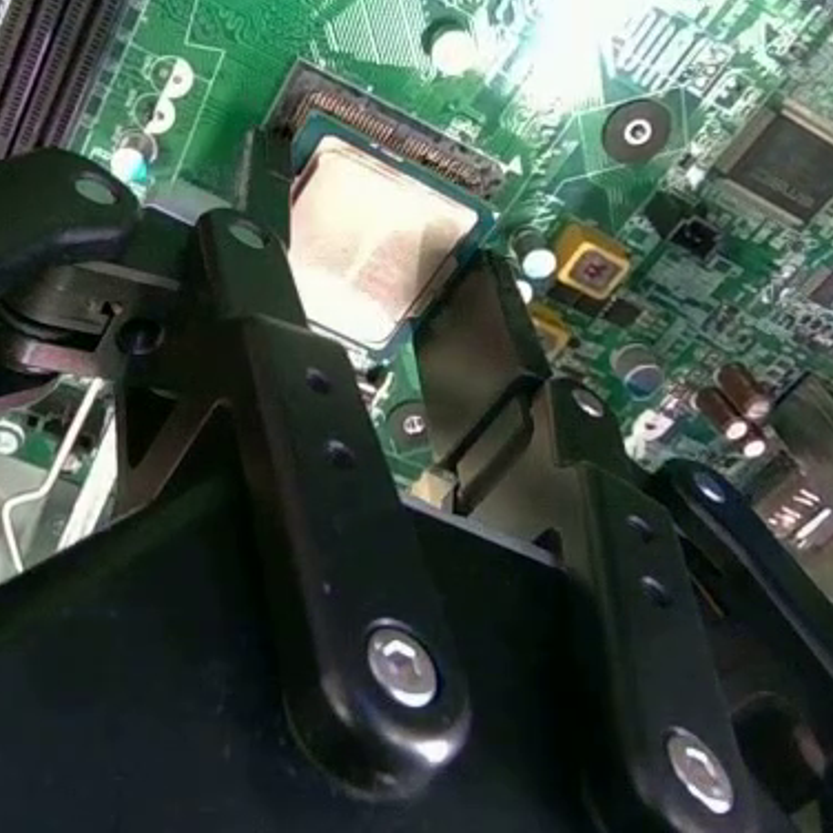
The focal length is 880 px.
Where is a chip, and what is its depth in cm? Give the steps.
Location: (785, 167)
Edges: (761, 209), (817, 120)
Size in pixels = √((817 - 761)² + (209 - 120)²) = 105 px
Real size ≈ 1.8 cm
Distance = focal length × real size / size in pixels = 880 × 1.8 / 105 = 15.1 cm
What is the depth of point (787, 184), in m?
0.158
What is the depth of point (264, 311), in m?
0.099
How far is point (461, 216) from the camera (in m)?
0.149
